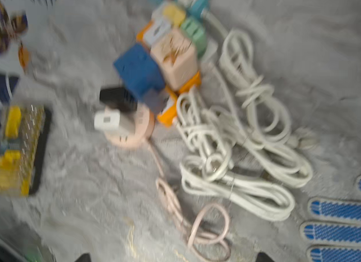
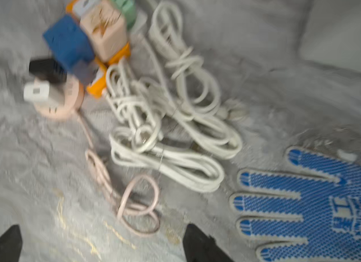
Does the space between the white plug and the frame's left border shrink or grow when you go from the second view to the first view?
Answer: grow
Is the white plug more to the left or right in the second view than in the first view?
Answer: left
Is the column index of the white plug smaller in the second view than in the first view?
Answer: yes
